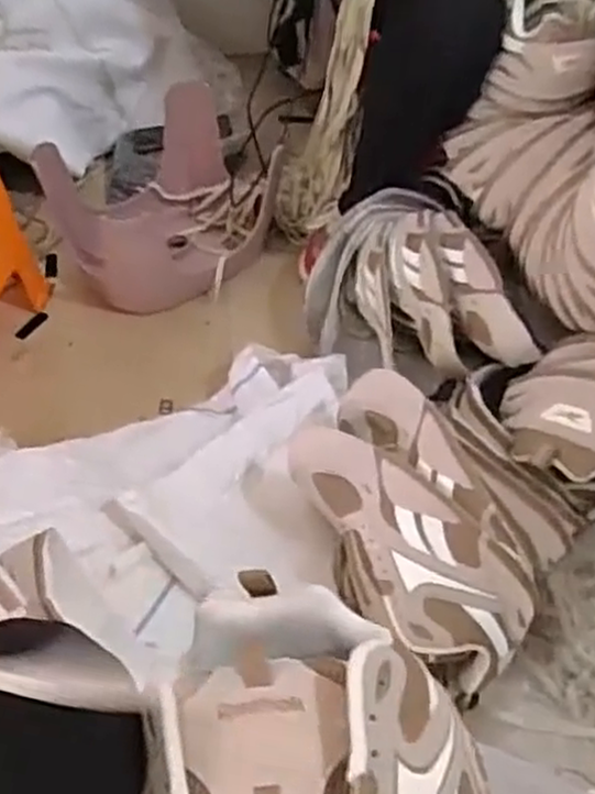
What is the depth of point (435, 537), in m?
0.676
